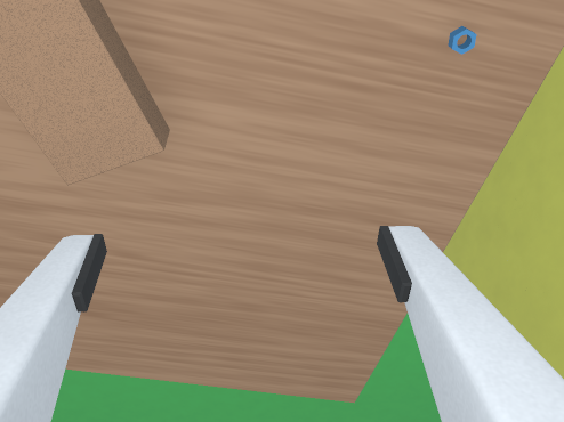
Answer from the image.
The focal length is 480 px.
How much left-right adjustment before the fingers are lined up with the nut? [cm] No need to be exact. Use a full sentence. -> Centering the tool tip on the nut calls for a sideways translation of 17 centimeters to the right.
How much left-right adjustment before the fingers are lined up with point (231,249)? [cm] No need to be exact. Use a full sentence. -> Centering the tool tip on point (231,249) calls for a sideways translation of 1 centimeter to the left.
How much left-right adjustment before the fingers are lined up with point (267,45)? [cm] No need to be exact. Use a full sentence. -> Centering the tool tip on point (267,45) calls for a sideways translation of 2 centimeters to the right.
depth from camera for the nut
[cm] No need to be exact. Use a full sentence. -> The distance between the camera and the nut comes out to 35 centimeters.
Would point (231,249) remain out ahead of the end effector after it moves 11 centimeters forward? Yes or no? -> Yes
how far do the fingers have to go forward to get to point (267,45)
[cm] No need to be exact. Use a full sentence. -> The forward offset of point (267,45) from the gripper's fingertips along the gripper's pointing direction is 27 centimeters.
